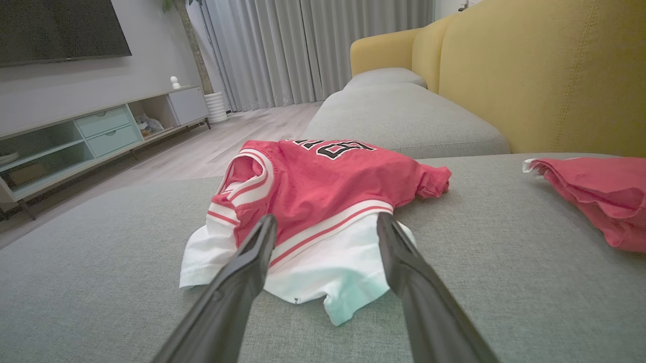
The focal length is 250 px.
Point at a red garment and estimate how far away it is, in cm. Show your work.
Pixel: (321, 183)
Endpoints: (212, 203), (407, 203)
Apparent size = 407 - 212 = 195 px
Real size ≈ 20.3 cm
Distance = focal length × real size / apparent size = 250 × 20.3 / 195 = 26.0 cm
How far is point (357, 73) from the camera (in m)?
2.664
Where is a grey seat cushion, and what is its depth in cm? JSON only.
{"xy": [393, 116], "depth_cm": 72.3}
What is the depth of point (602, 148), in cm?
45.7
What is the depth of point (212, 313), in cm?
6.4
